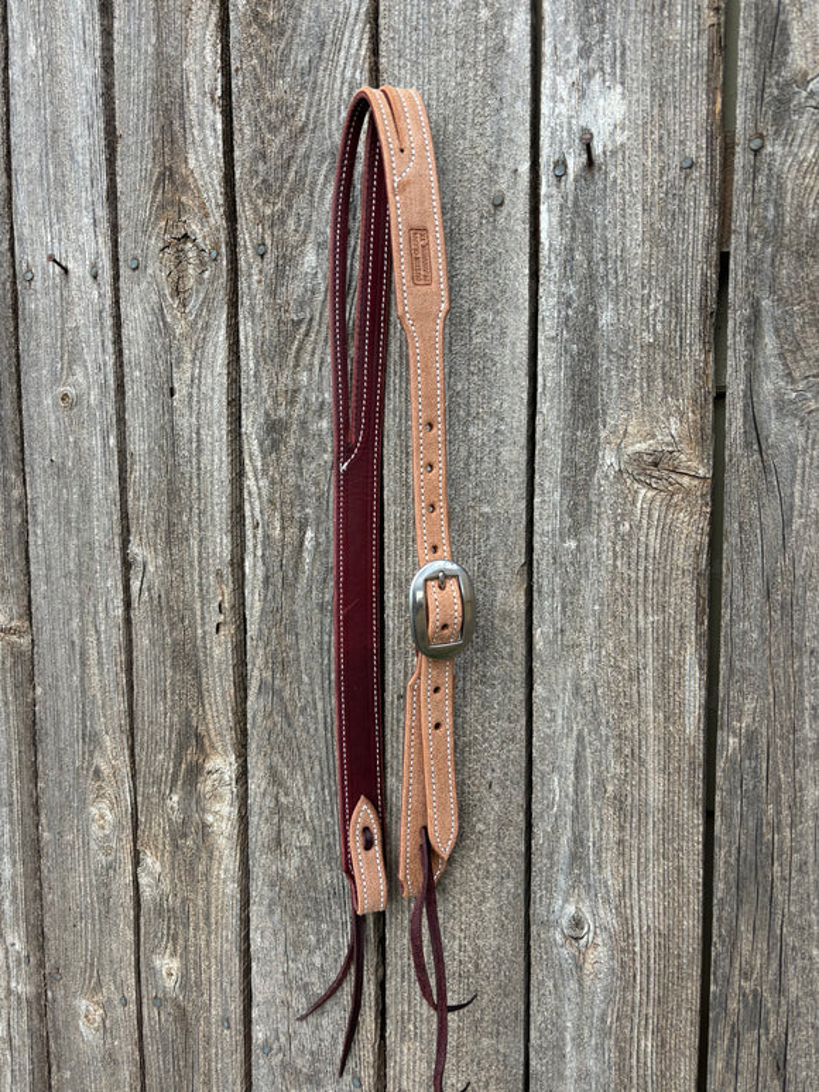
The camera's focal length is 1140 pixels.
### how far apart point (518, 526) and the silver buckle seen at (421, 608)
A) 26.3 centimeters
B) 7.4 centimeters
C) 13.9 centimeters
B

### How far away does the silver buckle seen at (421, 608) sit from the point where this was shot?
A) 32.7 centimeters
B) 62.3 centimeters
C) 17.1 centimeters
B

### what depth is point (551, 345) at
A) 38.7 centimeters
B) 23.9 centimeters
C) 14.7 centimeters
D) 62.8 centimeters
D

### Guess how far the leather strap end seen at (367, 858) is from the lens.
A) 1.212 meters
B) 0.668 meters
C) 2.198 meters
B

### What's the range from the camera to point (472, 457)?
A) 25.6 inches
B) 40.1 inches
A

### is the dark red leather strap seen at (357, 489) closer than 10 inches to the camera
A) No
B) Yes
A

